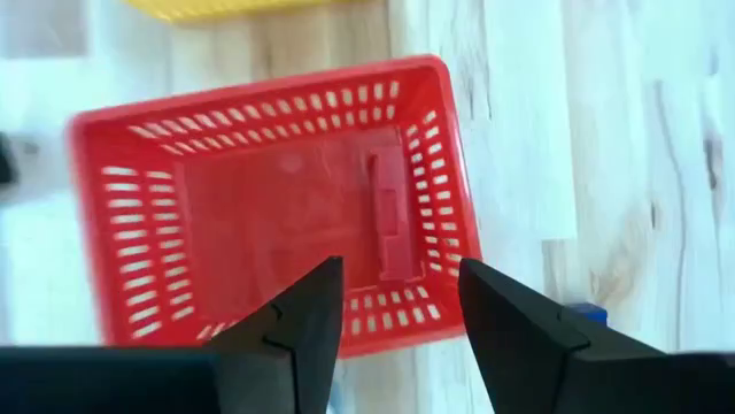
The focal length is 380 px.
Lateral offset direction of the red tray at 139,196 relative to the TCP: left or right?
left
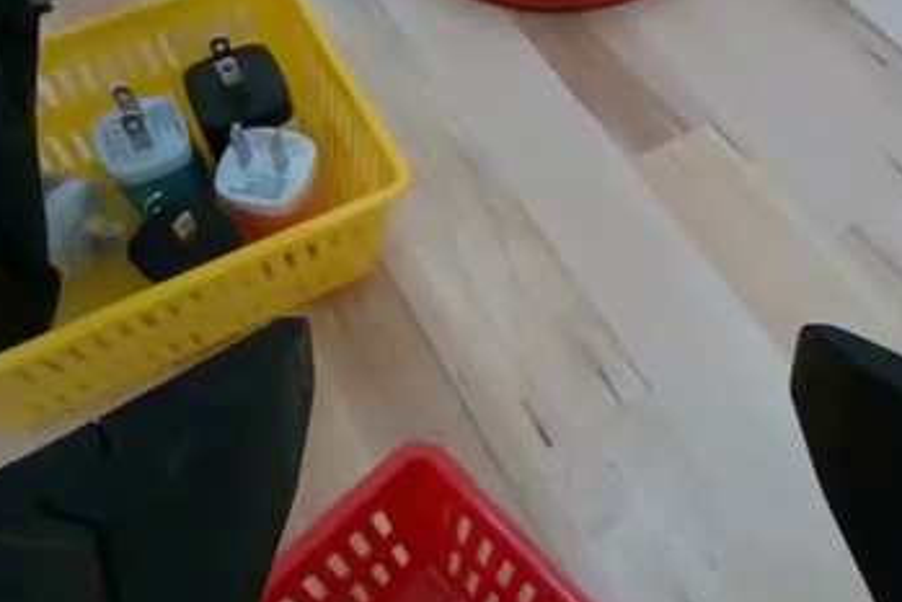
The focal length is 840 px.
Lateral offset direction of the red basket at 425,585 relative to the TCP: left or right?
left
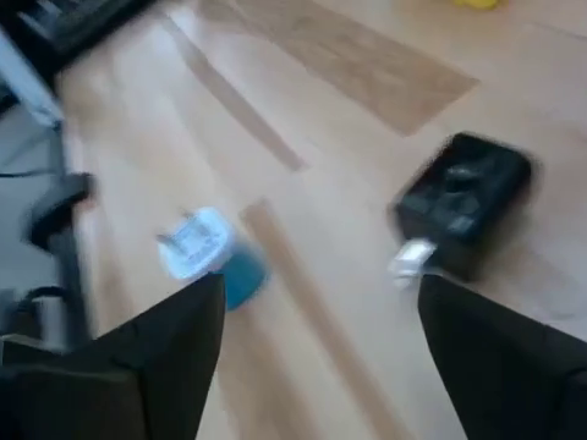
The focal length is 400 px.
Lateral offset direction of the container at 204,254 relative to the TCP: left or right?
left
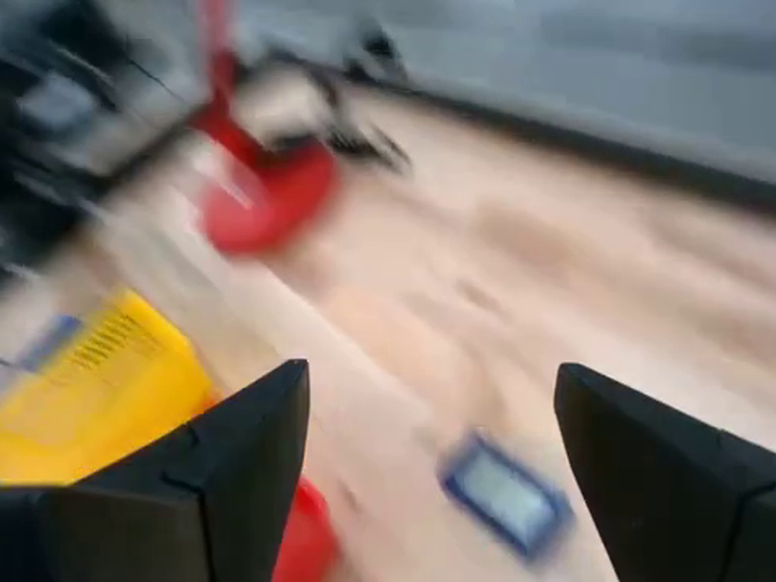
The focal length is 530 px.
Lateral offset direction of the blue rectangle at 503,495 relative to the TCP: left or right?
right
